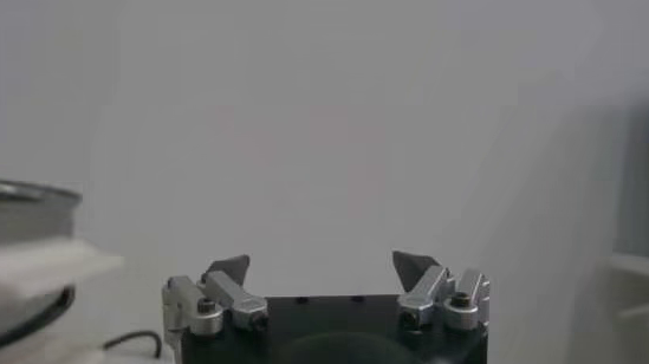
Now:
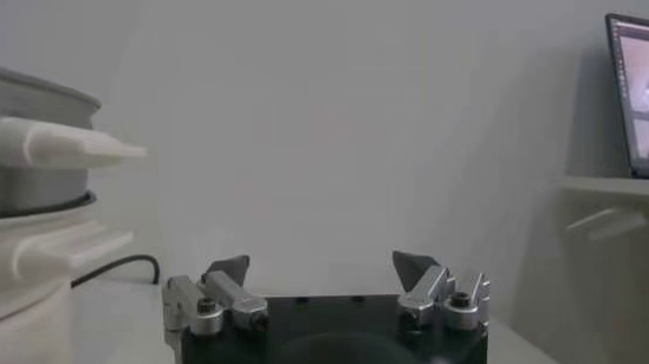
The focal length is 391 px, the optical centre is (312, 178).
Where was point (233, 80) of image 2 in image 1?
[245, 147]
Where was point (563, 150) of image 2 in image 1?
[611, 221]
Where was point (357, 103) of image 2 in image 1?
[376, 170]
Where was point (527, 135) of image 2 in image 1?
[568, 204]
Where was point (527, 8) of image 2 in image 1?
[564, 67]
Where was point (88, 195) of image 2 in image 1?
[59, 305]
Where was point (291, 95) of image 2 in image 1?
[305, 162]
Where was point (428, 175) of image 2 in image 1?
[455, 248]
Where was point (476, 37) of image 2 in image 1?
[508, 98]
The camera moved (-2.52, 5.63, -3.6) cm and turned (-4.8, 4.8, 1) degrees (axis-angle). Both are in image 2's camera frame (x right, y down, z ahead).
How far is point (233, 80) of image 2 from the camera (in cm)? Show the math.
In image 1: (245, 147)
Lens distortion: small
Without the rotation = (245, 147) rotated by (4.8, -4.8, -1) degrees = (209, 114)
Parallax in y = 114 − 80 = 34 px
Pixels from centre = 114 − 178 = -64 px
Depth = (focal length × move down − pixels from centre × move ahead) / parallax = (391 × 5.63 − (-64) × (-3.6)) / 34 = (2201.33 − 230.4) / 34 = 1970.93 / 34 = 58.0 cm
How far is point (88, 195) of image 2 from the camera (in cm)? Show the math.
In image 1: (59, 305)
Lens distortion: small
Without the rotation = (59, 305) rotated by (4.8, -4.8, -1) degrees = (19, 281)
Parallax in y = 281 − 195 = 86 px
Pixels from centre = 281 − 178 = 103 px
Depth = (focal length × move down − pixels from centre × move ahead) / parallax = (391 × 5.63 − 103 × (-3.6)) / 86 = (2201.33 − (-370.8)) / 86 = 2572.13 / 86 = 29.9 cm
